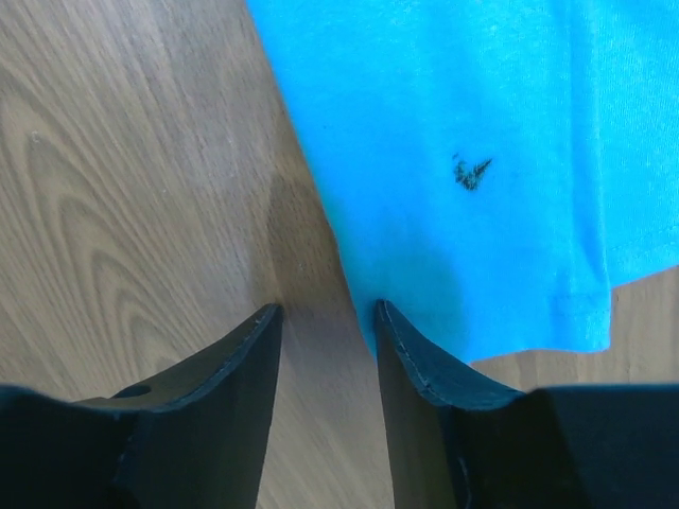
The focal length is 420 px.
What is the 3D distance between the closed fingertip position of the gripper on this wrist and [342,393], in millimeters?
40

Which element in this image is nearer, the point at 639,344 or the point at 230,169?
the point at 230,169

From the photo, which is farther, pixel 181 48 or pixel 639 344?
pixel 639 344

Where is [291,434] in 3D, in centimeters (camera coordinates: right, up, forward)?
(-2.1, -7.5, 17.6)

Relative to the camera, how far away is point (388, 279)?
0.145m

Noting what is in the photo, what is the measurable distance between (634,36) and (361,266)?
0.337 feet

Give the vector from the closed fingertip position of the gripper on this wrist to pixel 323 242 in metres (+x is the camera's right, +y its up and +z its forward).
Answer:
(-0.001, 0.024, -0.008)

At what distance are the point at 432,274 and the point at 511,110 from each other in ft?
0.186

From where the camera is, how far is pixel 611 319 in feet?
0.506

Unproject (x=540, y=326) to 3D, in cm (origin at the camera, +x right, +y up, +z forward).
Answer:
(7.3, -2.5, 15.2)

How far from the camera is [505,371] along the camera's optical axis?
16.4 centimetres

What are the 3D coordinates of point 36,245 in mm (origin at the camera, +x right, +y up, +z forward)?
(-104, 4, 141)

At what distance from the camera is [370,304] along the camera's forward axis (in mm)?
149

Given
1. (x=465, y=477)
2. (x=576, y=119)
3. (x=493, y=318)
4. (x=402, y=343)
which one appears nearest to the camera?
(x=465, y=477)

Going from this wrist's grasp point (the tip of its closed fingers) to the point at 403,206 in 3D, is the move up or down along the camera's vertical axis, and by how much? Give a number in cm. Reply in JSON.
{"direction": "up", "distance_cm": 3.6}

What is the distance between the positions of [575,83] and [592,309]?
0.253 feet

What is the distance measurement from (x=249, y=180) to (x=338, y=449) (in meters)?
0.120

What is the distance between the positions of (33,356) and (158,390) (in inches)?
4.86

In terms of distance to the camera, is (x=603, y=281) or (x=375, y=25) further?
(x=603, y=281)

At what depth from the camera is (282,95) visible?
0.402 feet

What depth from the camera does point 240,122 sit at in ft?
0.412

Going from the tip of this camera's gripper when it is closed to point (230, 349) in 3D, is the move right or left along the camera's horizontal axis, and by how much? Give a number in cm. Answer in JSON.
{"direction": "left", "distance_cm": 2.1}

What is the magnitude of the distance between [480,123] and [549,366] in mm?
99

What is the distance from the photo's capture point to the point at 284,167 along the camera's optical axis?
5.16 inches

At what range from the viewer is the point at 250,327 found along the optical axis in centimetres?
11.6

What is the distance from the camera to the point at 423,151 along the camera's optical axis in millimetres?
128

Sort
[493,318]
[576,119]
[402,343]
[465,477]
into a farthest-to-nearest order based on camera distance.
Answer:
[493,318], [576,119], [402,343], [465,477]
